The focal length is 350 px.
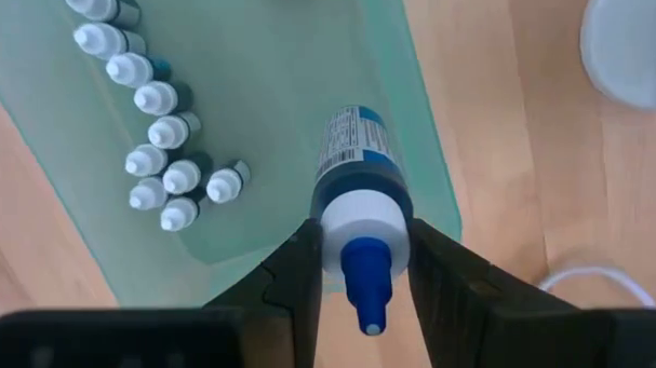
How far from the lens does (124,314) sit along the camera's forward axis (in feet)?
0.119

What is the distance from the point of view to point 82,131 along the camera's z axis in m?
0.226

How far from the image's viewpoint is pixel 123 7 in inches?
7.47

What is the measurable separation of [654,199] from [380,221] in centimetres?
27.3

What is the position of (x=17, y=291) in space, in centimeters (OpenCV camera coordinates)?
(-23.0, 8.0, 25.8)

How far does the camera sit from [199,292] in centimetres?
26.2

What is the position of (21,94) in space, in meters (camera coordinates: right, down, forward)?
(-0.192, -0.056, 0.219)

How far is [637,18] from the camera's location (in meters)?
0.210

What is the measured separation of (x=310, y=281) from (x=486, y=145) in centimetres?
20.4

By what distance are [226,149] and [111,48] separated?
8.3 centimetres

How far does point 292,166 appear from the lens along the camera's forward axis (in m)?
0.236

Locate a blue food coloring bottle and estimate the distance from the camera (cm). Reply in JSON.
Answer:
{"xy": [356, 174], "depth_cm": 10.8}

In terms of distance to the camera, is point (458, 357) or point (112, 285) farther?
point (112, 285)

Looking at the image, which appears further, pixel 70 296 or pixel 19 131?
pixel 70 296

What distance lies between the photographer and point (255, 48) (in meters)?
0.214

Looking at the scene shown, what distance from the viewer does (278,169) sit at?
236 mm

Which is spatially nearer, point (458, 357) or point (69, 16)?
point (458, 357)

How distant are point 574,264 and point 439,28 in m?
0.205
